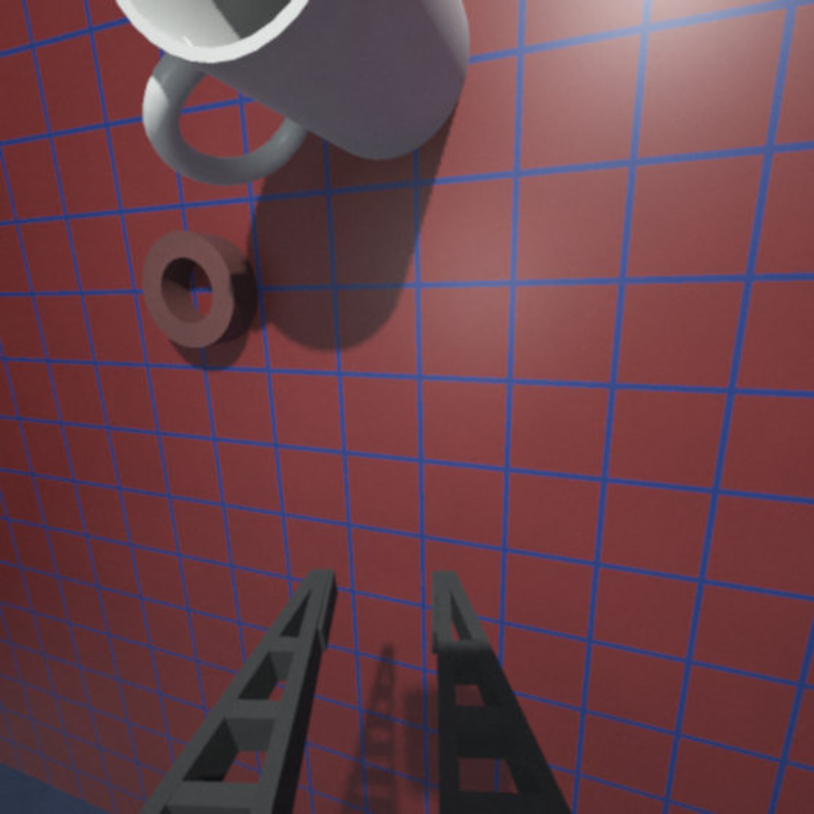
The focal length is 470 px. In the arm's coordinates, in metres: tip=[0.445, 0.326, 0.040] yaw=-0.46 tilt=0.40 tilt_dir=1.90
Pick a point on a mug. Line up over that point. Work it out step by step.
Mug: at (307, 73)
Where the gripper would land: (480, 428)
Offset right in the picture ≈ -0.033 m
Offset up in the picture ≈ 0.120 m
Picture right, in the arm's axes = (cos(yaw), sin(yaw)) = (cos(-0.46), sin(-0.46)) = (0.896, -0.444)
Picture up, in the arm's axes = (-sin(yaw), cos(yaw)) = (0.444, 0.896)
Move = offset right × picture right + offset up × picture up = -0.033 × (0.896, -0.444) + 0.120 × (0.444, 0.896) = (0.024, 0.122) m
New position = tip + move = (0.445, 0.326) + (0.024, 0.122) = (0.469, 0.448) m
Length of the move = √(0.024² + 0.122²) = 0.124 m
Lined up already (within 0.02 m)? 0.124 ≥ 0.02, so no
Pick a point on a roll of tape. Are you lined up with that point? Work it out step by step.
Roll of tape: at (176, 292)
Where the gripper would land: (480, 428)
Offset right in the picture ≈ -0.161 m
Offset up in the picture ≈ 0.063 m
Picture right, in the arm's axes = (cos(yaw), sin(yaw)) = (cos(-0.46), sin(-0.46)) = (0.896, -0.444)
Picture up, in the arm's axes = (-sin(yaw), cos(yaw)) = (0.444, 0.896)
Move = offset right × picture right + offset up × picture up = -0.161 × (0.896, -0.444) + 0.063 × (0.444, 0.896) = (-0.116, 0.128) m
New position = tip + move = (0.445, 0.326) + (-0.116, 0.128) = (0.329, 0.454) m
Length of the move = √((-0.116)² + 0.128²) = 0.173 m
Lined up (within 0.02 m)? 0.173 ≥ 0.02, so no
